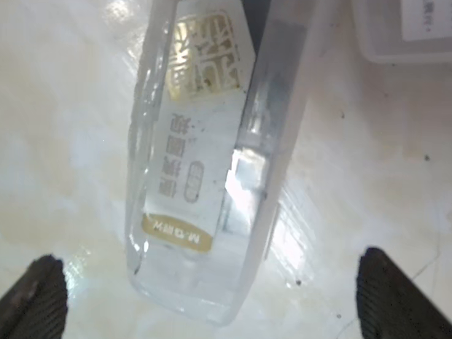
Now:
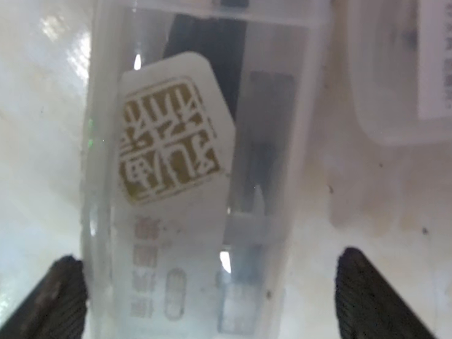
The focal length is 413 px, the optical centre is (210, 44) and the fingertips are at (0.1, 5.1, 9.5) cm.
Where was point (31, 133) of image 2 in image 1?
[106, 55]
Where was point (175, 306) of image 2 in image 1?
[193, 191]
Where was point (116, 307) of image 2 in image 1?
[148, 185]
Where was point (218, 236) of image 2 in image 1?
[232, 139]
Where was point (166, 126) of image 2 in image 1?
[203, 46]
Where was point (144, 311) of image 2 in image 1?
[169, 191]
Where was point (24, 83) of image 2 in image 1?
[104, 15]
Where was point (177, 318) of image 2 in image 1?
[193, 201]
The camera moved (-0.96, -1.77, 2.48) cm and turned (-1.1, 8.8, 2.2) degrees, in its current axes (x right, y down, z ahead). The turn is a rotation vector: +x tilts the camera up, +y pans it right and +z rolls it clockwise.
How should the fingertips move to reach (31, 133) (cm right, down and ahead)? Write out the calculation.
In image 1: (106, 55)
Lens distortion: small
Corrected for the turn = (106, 55) rotated by (1.1, -8.8, -2.2) degrees = (36, 53)
Parallax in y = 53 - 133 = -80 px
Pixels from centre = 53 - 44 = 9 px
Depth = (focal length * move down - pixels from centre * move ahead) / parallax = (413 * (-1.77) - 9 * 2.48) / (-80) = (-731.01 - 22.32) / (-80) = -753.33 / (-80) = 9.4 cm
Right of the camera = (x - centre x) * depth / focal length = (31 - 210) * 9.4 / 413 = -4.1 cm
Down from the camera = (y - centre y) * depth / focal length = (133 - 44) * 9.4 / 413 = 2.0 cm
From the fingertips = (right, down, depth) - fingertips = (-4.1, 2.0, 9.4) - (0.1, 5.1, 9.5) = (-4.2, -3.1, -0.1) cm
Would the fingertips close on that exact spot? no
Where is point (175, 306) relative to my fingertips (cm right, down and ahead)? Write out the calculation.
In image 1: (193, 191)
Lens distortion: small
Corrected for the turn = (193, 191) rotated by (1.1, -8.8, -2.2) degrees = (135, 186)
Parallax in y = 186 - 306 = -120 px
Pixels from centre = 186 - 44 = 142 px
Depth = (focal length * move down - pixels from centre * move ahead) / parallax = (413 * (-1.77) - 142 * 2.48) / (-120) = (-731.01 - 352.16) / (-120) = -1083.17 / (-120) = 9.0 cm
Right of the camera ~ -0.8 cm
Down from the camera ~ 5.3 cm
From the fingertips = (right, down, depth) - fingertips = (-0.8, 5.3, 9.0) - (0.1, 5.1, 9.5) = (-0.9, 0.2, -0.5) cm
Would the fingertips close on that exact spot? yes
